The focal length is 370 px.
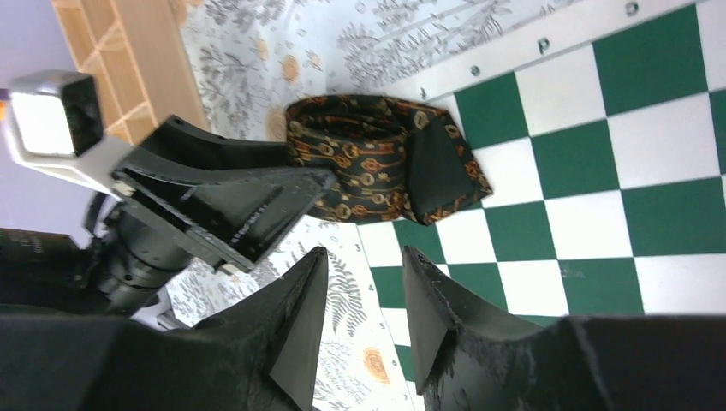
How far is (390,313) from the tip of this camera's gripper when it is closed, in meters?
0.181

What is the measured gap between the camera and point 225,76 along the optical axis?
1.174 feet

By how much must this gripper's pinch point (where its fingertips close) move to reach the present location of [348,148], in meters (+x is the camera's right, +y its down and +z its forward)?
(-0.010, -0.055, 0.074)

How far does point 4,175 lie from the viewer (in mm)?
529

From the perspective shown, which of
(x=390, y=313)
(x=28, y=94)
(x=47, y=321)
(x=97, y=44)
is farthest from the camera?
(x=97, y=44)

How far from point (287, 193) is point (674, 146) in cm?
20.5

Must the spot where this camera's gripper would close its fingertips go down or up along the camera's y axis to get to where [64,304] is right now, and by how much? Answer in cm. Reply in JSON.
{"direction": "down", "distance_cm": 4.1}

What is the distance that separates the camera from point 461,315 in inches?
3.08

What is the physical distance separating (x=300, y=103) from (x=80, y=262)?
17.6cm

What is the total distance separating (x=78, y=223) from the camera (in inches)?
23.94

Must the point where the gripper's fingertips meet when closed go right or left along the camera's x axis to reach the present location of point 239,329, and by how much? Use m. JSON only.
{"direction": "left", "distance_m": 0.023}

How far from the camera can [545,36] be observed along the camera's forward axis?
18.6 centimetres

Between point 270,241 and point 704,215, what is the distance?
234 mm

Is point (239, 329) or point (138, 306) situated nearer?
point (239, 329)

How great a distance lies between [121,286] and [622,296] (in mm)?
313

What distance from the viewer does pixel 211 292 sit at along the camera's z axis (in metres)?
0.531

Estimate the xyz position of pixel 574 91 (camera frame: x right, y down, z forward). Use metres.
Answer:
(0.105, -0.060, 0.186)

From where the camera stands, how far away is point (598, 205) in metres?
0.194

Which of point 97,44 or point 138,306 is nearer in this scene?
point 138,306

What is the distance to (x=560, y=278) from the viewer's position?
8.60 inches

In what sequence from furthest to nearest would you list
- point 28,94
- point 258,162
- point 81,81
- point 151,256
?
1. point 258,162
2. point 151,256
3. point 81,81
4. point 28,94

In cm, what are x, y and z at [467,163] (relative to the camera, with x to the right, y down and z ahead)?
(6.2, -2.9, 22.7)

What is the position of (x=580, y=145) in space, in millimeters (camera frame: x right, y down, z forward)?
(111, -34, 191)

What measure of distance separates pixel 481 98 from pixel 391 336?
212mm

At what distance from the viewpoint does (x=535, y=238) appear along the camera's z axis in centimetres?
22.0

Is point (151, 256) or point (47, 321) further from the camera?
point (151, 256)

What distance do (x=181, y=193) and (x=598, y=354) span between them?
228 mm
